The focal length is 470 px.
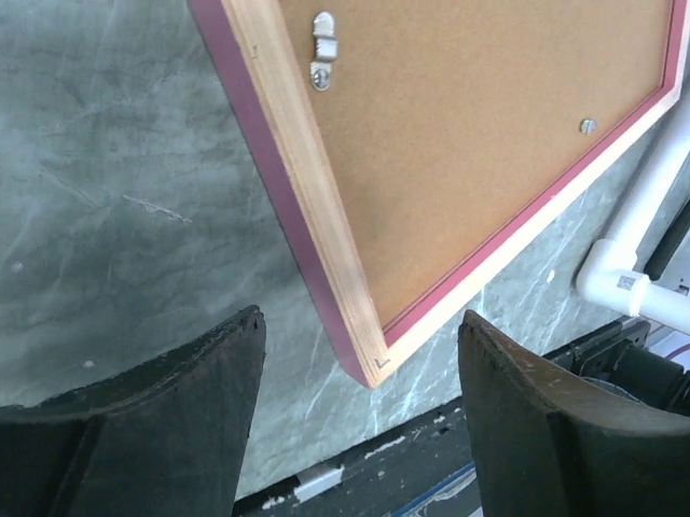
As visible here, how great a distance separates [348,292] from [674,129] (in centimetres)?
35.3

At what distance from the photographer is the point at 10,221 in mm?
121

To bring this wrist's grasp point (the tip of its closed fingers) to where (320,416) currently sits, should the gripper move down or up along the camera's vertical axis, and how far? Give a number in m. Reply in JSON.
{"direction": "down", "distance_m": 0.055}

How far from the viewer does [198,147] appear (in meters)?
0.144

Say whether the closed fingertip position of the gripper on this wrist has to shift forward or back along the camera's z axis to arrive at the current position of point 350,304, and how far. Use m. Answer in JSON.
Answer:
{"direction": "forward", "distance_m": 0.029}

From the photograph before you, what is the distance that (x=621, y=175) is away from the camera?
0.359 meters

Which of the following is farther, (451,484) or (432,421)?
(451,484)

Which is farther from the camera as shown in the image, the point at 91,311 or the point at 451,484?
the point at 451,484

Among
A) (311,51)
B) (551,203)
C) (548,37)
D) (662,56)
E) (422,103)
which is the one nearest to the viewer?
(311,51)

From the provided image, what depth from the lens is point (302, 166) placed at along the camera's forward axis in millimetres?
145

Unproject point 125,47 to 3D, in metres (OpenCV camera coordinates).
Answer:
(-0.057, -0.055, 0.124)

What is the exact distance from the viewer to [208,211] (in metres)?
0.152

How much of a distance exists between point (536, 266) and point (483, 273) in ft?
0.329

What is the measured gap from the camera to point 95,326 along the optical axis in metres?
0.142

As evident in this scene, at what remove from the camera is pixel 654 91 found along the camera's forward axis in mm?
325

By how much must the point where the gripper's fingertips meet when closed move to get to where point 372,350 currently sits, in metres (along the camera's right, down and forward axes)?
(0.006, 0.020, 0.045)

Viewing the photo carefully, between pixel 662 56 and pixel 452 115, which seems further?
pixel 662 56

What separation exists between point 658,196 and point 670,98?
7.5cm

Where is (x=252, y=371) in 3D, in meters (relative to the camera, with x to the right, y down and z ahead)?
(-0.026, 0.032, 0.135)

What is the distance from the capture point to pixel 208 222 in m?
0.154

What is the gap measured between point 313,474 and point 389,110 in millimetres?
175

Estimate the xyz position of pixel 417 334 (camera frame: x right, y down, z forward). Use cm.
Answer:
(3.4, 3.5, 21.1)

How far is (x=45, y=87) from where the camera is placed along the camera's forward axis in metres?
0.117

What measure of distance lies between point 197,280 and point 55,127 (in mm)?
59

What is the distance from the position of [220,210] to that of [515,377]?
0.107 metres

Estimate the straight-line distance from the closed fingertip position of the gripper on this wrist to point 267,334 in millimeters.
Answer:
51

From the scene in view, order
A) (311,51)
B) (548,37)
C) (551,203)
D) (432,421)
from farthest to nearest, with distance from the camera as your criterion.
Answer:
(432,421), (551,203), (548,37), (311,51)
